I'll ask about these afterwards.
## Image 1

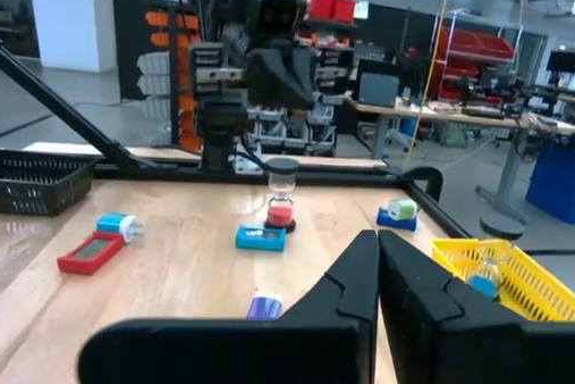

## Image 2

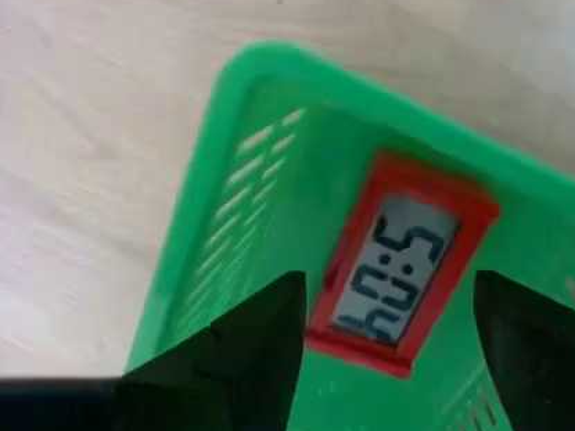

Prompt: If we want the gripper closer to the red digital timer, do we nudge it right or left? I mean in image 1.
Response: left

